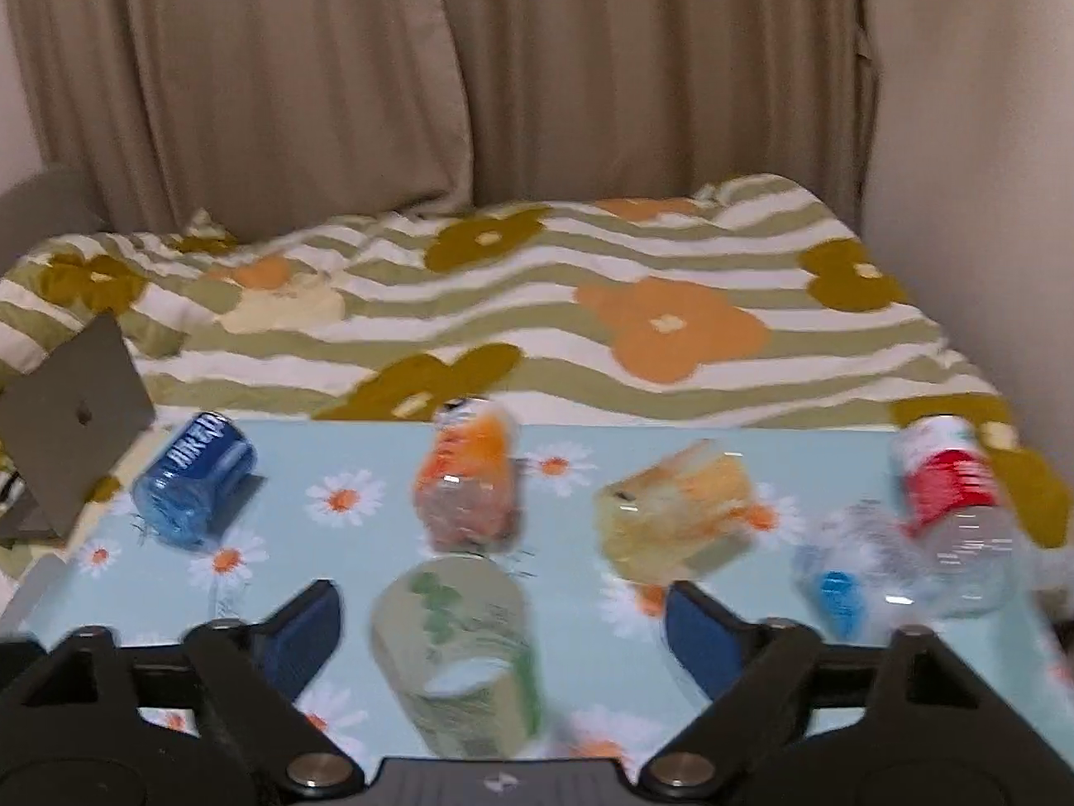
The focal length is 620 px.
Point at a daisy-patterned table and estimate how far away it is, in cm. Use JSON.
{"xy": [366, 548], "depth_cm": 39.6}
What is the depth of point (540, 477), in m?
0.42
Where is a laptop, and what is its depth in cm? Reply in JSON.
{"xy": [73, 424], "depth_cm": 71.2}
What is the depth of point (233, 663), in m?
0.08
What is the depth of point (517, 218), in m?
1.23
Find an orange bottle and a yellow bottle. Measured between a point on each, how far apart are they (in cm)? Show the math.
Orange bottle: at (469, 474), depth: about 35.8 cm
Yellow bottle: at (680, 506), depth: about 32.0 cm
Offset across the image: about 11.5 cm
Depth offset = 35.8 - 32.0 = 3.8 cm
Distance = sqrt(offset across the image^2 + depth offset^2) = sqrt(11.5^2 + 3.8^2) = 12.1 cm
